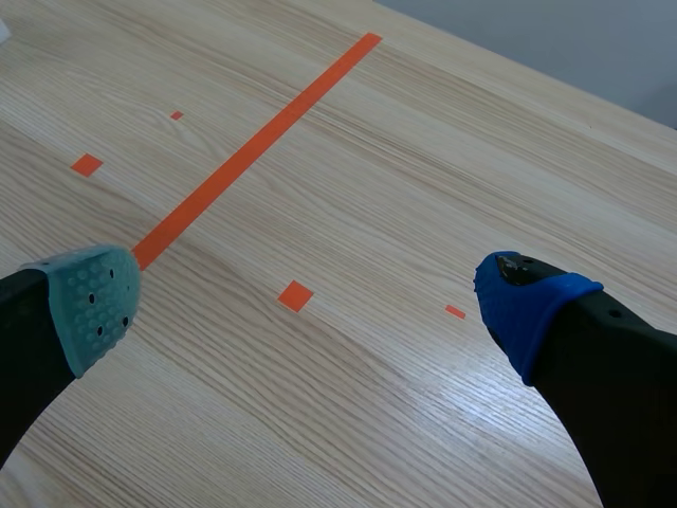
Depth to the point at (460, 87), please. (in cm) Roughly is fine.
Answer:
That's 45 centimeters.
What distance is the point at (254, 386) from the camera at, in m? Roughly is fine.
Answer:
It's about 0.28 meters away.
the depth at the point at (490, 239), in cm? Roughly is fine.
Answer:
Close to 35 centimeters.
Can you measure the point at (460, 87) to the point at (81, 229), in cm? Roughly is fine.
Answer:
That's roughly 39 centimeters.
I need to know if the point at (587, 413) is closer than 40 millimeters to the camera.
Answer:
no
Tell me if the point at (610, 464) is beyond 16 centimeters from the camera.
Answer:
no
